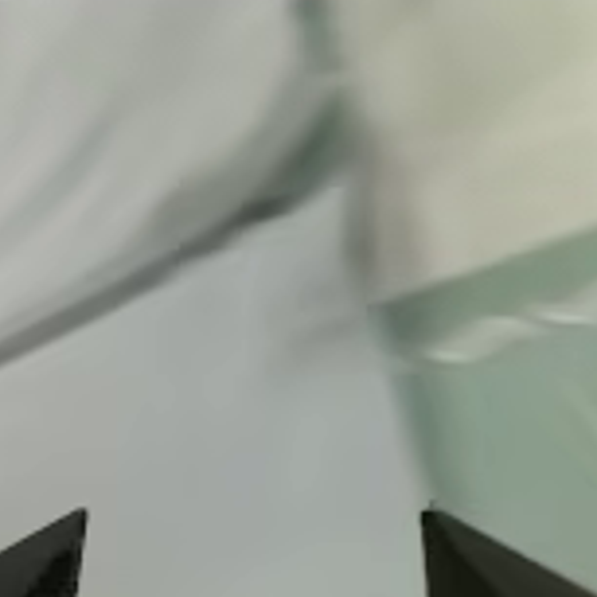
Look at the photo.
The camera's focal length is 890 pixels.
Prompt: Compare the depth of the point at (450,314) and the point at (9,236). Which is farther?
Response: point at (9,236)

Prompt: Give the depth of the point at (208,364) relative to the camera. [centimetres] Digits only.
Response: 30.7

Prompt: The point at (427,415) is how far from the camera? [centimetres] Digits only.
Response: 26.7

